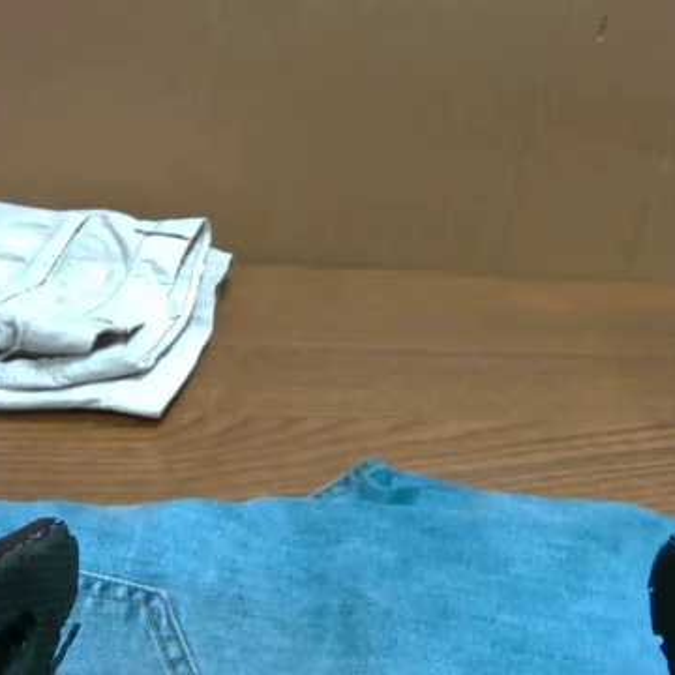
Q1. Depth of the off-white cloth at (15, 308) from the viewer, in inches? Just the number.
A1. 16.2

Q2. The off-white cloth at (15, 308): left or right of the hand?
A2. left

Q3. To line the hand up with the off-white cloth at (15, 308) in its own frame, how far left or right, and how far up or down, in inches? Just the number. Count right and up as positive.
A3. -9.4, -3.5

